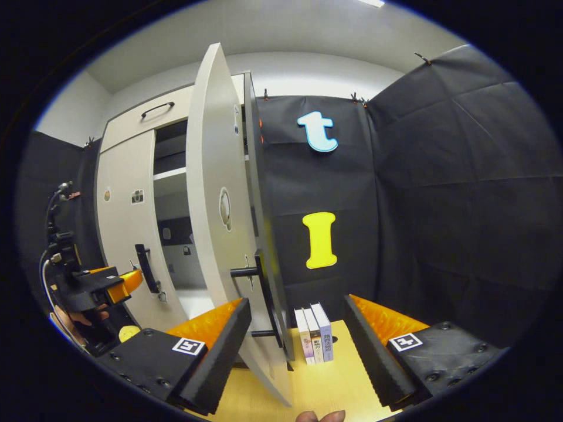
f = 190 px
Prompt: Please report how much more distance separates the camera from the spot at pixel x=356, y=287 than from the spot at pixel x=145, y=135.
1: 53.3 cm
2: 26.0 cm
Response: 1

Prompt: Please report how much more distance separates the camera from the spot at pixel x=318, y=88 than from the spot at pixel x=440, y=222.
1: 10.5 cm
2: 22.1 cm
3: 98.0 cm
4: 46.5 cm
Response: 4

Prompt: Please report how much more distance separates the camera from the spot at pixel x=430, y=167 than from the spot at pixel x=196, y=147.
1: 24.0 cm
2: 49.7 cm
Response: 2

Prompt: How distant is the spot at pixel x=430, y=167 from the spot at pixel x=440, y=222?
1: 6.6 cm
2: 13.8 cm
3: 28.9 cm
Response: 3

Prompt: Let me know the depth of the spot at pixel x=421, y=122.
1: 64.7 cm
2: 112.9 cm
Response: 1

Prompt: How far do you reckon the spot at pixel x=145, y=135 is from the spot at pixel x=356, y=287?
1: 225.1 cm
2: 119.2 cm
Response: 2

